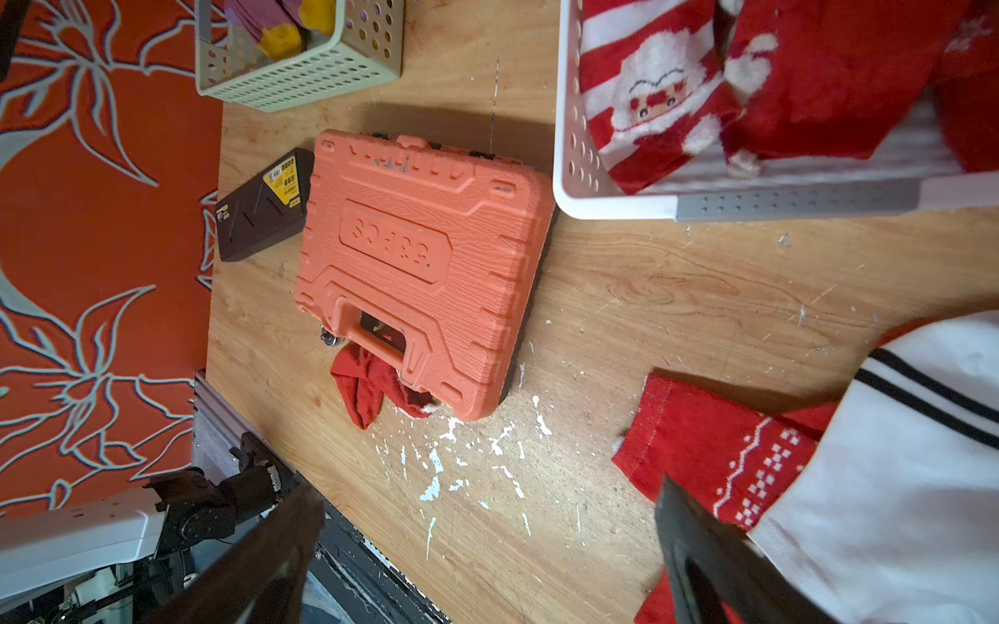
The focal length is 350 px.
Robot, how far forward along the approach axis is the red socks at 649,102 from your fingertips?
A. 38.4 centimetres B. 17.5 centimetres C. 84.5 centimetres
=> B. 17.5 centimetres
State the lateral offset of the white basket at 615,202 with respect to the gripper tips.
A. 6.5 centimetres to the left B. 6.5 centimetres to the right
=> B. 6.5 centimetres to the right
How far above or below the gripper's pointing line does the red socks at 649,102 sit in the in-hand camera?
A. 9.5 centimetres down B. 9.5 centimetres up
=> B. 9.5 centimetres up
